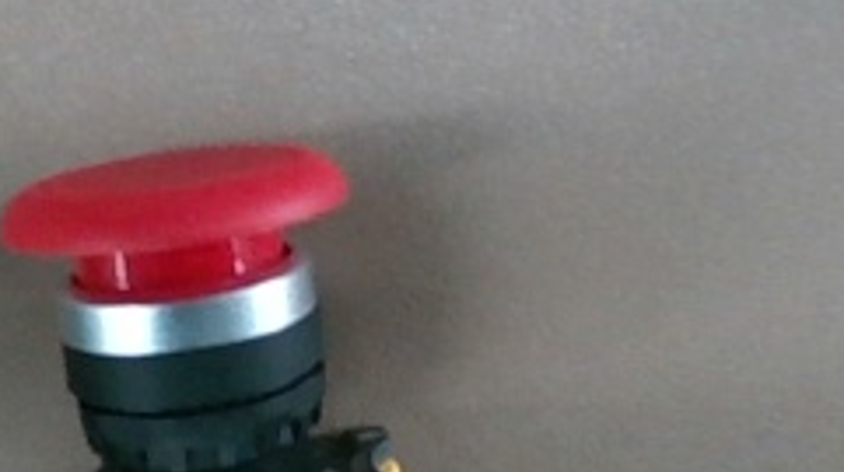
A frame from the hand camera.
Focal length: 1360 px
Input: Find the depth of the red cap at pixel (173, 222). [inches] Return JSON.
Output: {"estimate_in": 5.9}
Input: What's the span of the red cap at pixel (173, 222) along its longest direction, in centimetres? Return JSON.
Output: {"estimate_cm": 3.8}
